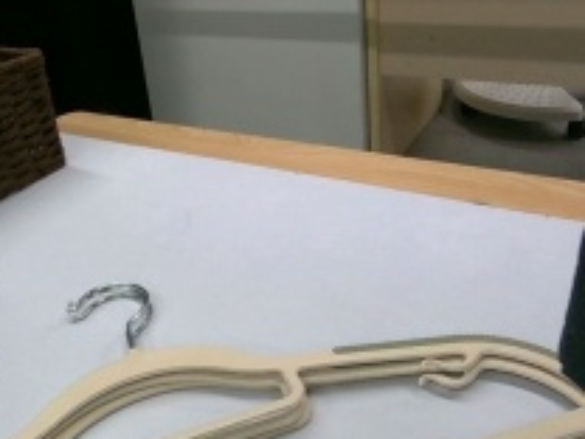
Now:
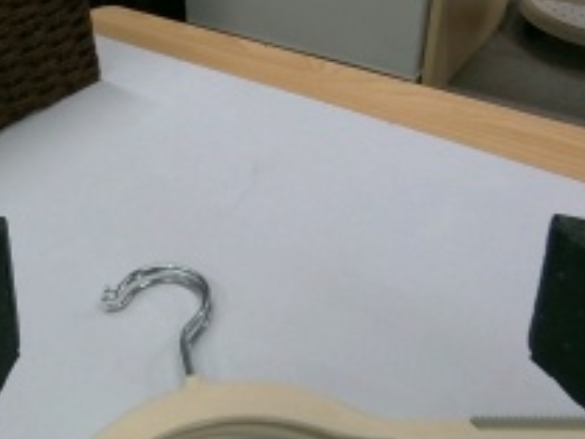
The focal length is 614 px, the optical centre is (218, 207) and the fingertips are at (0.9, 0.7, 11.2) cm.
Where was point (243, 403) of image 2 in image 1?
[168, 360]
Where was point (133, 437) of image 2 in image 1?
[88, 390]
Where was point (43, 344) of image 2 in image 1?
[21, 348]
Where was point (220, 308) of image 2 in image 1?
[159, 310]
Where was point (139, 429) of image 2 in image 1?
[92, 385]
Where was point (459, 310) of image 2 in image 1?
[339, 290]
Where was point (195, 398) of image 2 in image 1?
[134, 361]
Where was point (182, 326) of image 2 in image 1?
[127, 323]
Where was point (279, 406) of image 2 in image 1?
[195, 359]
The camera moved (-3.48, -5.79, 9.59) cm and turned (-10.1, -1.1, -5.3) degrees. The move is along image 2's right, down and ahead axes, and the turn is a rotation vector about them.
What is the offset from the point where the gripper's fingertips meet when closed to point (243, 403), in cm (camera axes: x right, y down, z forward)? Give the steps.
Match in image 1: (168, 360)
Lens distortion: small
With the camera's turn undone = (168, 360) rotated by (10.1, 1.1, 5.3) degrees = (172, 244)
Shift in y = 244 - 403 = -159 px
Pixels from centre = 244 - 207 = 37 px
Depth = (focal length · move down - pixels from centre · move ahead) / shift = (614 · (-5.79) - 37 · 9.59) / (-159) = (-3555.06 - 354.83) / (-159) = -3909.89 / (-159) = 24.6 cm
Right of the camera = (x - centre x) · depth / focal length = (243 - 218) · 24.6 / 614 = 1.0 cm
Down from the camera = (y - centre y) · depth / focal length = (403 - 207) · 24.6 / 614 = 7.9 cm
Offset = (right, down, depth) - fingertips = (1.0, 7.9, 24.6) - (0.9, 0.7, 11.2) = (0.1, 7.2, 13.4) cm
Between the fingers? no
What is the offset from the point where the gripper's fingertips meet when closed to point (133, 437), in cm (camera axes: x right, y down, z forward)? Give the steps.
Match in image 1: (88, 390)
Lens distortion: small
With the camera's turn undone = (88, 390) rotated by (10.1, 1.1, 5.3) degrees = (94, 265)
Shift in y = 265 - 437 = -172 px
Pixels from centre = 265 - 207 = 58 px
Depth = (focal length · move down - pixels from centre · move ahead) / shift = (614 · (-5.79) - 58 · 9.59) / (-172) = (-3555.06 - 556.22) / (-172) = -4111.28 / (-172) = 23.9 cm
Right of the camera = (x - centre x) · depth / focal length = (133 - 218) · 23.9 / 614 = -3.3 cm
Down from the camera = (y - centre y) · depth / focal length = (437 - 207) · 23.9 / 614 = 9.0 cm
Offset = (right, down, depth) - fingertips = (-3.3, 9.0, 23.9) - (0.9, 0.7, 11.2) = (-4.2, 8.3, 12.7) cm
Between the fingers? no
